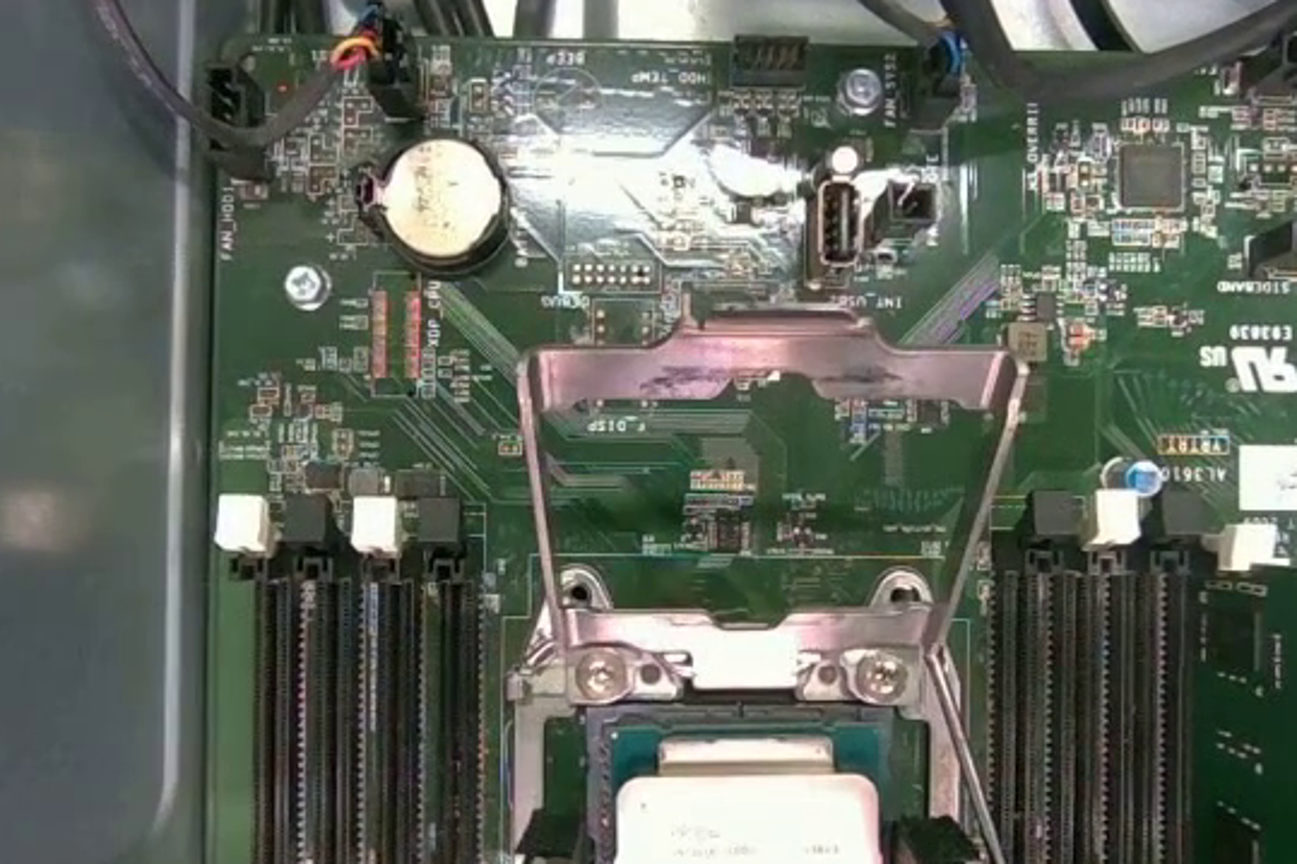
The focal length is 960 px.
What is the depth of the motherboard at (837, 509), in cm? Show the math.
Actual span ~ 13.3 cm
Edge pixels: (828, 821), (852, 49)
Span in the image = sqrt((852 - 828)**2 + (821 - 49)**2) = 772 px
Distance from the camera = focal length * actual span / span in the image = 960 * 13.3 / 772 = 16.5 cm
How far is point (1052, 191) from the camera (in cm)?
16.8
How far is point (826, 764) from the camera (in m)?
0.16
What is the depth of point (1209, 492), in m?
0.17
